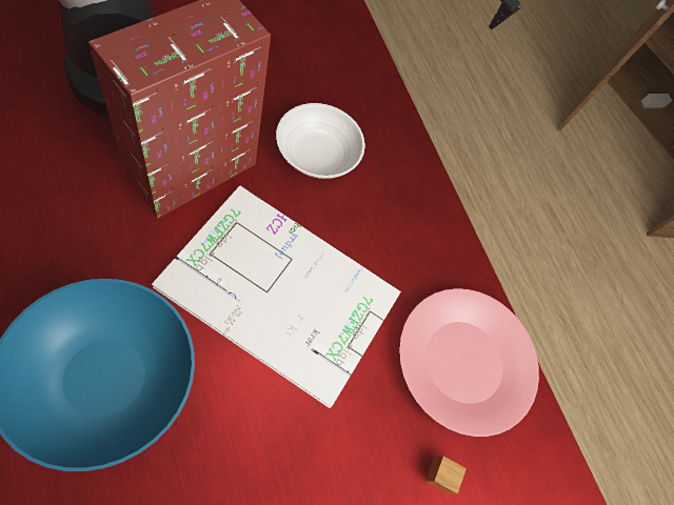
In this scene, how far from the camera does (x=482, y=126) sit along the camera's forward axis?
181.7cm

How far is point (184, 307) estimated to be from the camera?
0.590m

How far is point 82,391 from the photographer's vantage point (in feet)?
1.741

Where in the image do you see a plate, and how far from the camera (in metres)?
[469,362], 0.631 metres

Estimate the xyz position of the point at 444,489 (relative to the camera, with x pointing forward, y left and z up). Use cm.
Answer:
(55.5, -11.5, -25.2)

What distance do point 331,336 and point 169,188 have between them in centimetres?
24.9

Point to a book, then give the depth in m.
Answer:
[279, 294], 0.610 m

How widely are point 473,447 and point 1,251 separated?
570 millimetres

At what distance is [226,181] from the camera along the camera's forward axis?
66.9 cm

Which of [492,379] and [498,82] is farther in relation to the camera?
[498,82]

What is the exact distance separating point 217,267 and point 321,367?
0.167 m

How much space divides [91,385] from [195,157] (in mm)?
263

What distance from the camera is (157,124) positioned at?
0.486m

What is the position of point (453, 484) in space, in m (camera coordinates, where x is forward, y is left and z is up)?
(0.546, -0.122, -0.243)

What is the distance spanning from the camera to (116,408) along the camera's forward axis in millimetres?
531

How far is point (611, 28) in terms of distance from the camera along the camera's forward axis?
7.211ft

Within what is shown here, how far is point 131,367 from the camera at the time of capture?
54.9 centimetres

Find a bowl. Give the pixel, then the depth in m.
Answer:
[320,140], 0.721 m

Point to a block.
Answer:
(445,475)

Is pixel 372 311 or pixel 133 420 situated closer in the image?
pixel 133 420

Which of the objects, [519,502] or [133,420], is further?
[519,502]
